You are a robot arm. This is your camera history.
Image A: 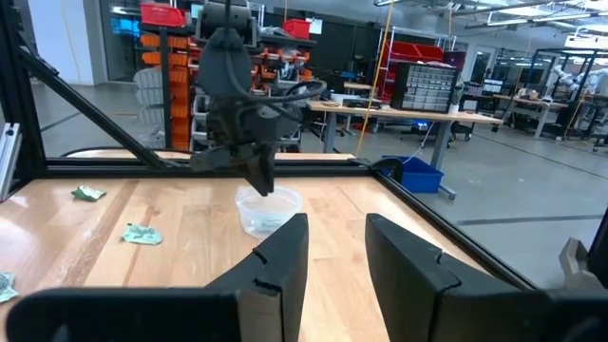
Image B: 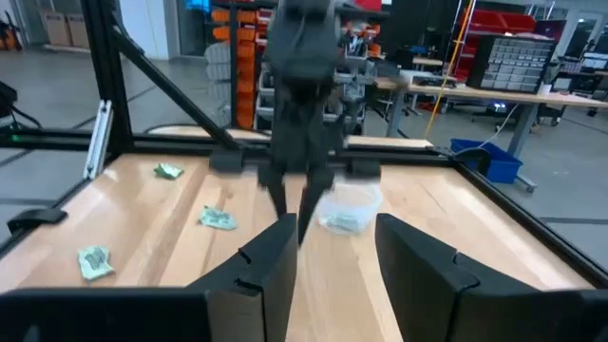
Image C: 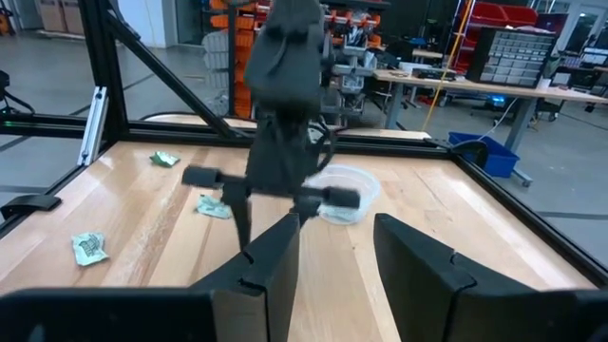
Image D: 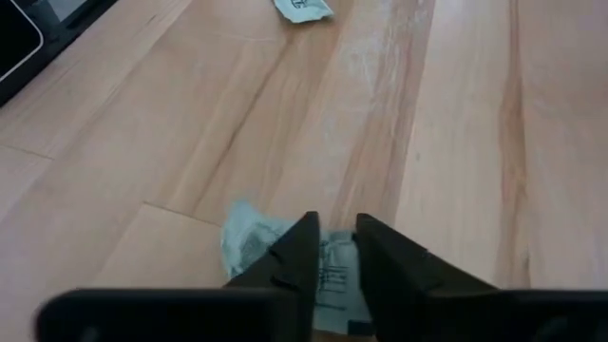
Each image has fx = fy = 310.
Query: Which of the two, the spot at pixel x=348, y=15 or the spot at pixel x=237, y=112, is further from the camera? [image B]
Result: The spot at pixel x=237, y=112
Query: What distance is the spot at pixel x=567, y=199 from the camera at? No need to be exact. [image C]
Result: 8 ft
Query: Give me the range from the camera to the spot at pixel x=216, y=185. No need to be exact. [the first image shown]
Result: 2 ft
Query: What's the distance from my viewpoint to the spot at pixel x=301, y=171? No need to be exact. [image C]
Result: 1 ft
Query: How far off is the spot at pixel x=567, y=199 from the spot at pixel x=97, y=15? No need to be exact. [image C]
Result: 10 ft
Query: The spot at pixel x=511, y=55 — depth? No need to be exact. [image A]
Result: 17 ft
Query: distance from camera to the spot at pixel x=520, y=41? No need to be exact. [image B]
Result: 7 ft
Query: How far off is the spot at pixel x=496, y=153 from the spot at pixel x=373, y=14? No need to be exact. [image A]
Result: 9 ft
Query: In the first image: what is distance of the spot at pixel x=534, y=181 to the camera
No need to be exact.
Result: 11 ft
